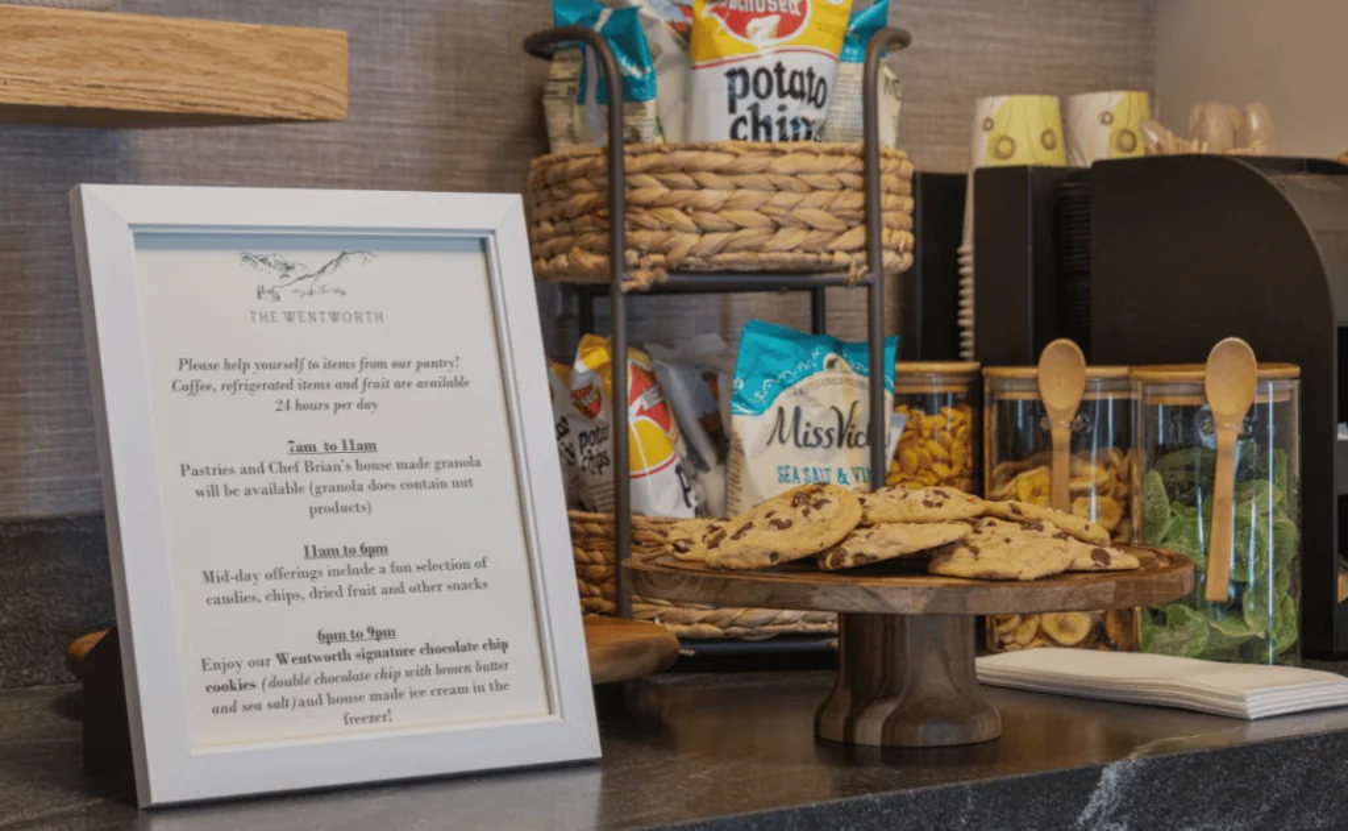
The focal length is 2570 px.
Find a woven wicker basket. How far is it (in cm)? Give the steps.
Location: (719, 210)
Edges: (529, 217), (910, 204)
Apparent size = √((910 − 529)² + (217 − 204)²) = 381 px
Actual size ≈ 23.0 cm
Depth = focal length × actual size ÷ apparent size = 2570 × 23.0 ÷ 381 = 155.1 cm
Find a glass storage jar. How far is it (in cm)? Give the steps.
Location: (1253, 515)
Edges: (1202, 368), (1240, 661)
Apparent size = √((1240 − 1202)² + (661 − 368)²) = 295 px
Actual size ≈ 18.0 cm
Depth = focal length × actual size ÷ apparent size = 2570 × 18.0 ÷ 295 = 156.8 cm
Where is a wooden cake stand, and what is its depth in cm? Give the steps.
Location: (908, 631)
Edges: (637, 591), (1192, 588)
Apparent size = √((1192 − 637)² + (591 − 588)²) = 555 px
Actual size ≈ 29.0 cm
Depth = focal length × actual size ÷ apparent size = 2570 × 29.0 ÷ 555 = 134.3 cm
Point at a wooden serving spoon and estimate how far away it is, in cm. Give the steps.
Location: (1227, 419)
Edges: (1217, 599), (1235, 337)
Apparent size = √((1235 − 1217)² + (599 − 337)²) = 263 px
Actual size ≈ 15.8 cm
Depth = focal length × actual size ÷ apparent size = 2570 × 15.8 ÷ 263 = 154.4 cm
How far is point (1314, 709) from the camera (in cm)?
142.7
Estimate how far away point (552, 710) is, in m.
1.301
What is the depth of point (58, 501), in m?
1.609
